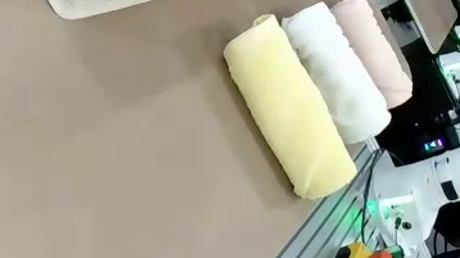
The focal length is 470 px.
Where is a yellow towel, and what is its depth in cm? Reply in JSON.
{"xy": [282, 98], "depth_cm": 51.8}
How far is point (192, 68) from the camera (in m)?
0.501
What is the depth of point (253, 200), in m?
0.512
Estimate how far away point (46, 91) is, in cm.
35.5
